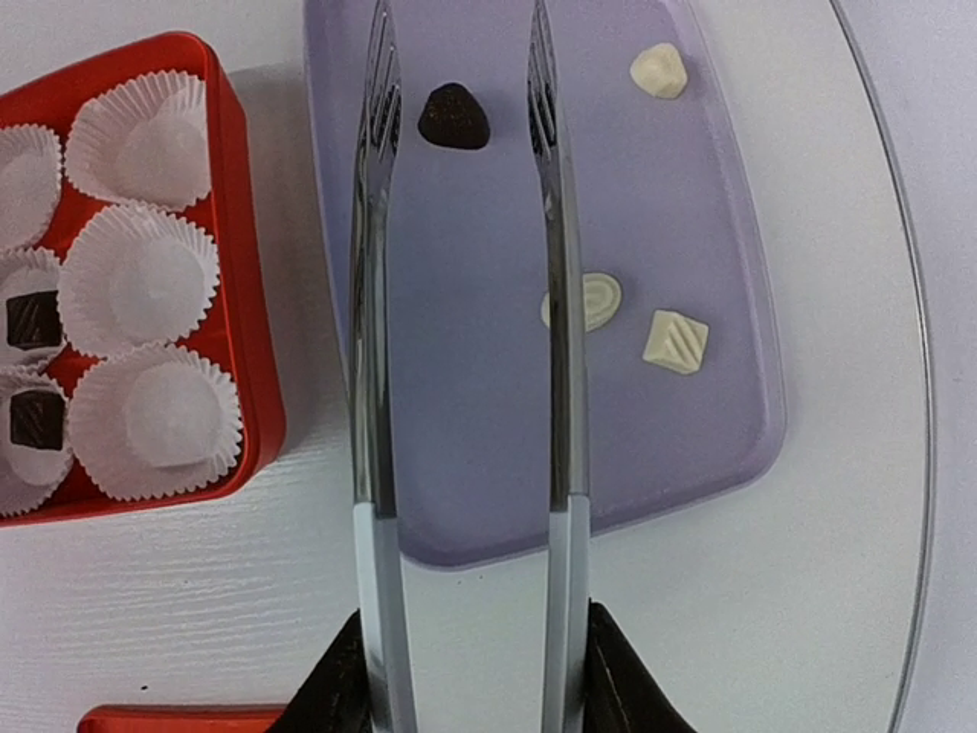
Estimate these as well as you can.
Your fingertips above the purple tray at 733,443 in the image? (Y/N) N.
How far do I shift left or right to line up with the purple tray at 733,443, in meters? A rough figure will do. About 0.14 meters to the right, I think.
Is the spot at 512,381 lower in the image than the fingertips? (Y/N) N.
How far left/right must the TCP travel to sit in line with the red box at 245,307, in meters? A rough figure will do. Approximately 0.08 meters to the left.
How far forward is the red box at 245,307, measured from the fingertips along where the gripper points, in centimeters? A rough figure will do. 11 centimeters more.
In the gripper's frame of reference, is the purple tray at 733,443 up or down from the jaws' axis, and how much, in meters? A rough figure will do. For the arm to point straight at the purple tray at 733,443, its up/down shift in the gripper frame is 0.06 meters down.
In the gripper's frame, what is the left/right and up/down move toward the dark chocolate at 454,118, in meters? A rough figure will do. Move the gripper 0.01 meters to the left and 0.09 meters up.
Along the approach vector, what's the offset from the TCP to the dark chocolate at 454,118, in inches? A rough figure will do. 7 inches along the approach axis.
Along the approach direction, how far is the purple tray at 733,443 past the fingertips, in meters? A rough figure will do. About 0.15 meters along the axis.
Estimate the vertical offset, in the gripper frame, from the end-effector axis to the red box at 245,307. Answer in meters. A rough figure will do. The up/down offset of the red box at 245,307 from the tool axis, in the tool frame, is 0.03 meters up.
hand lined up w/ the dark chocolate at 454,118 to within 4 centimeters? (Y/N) N
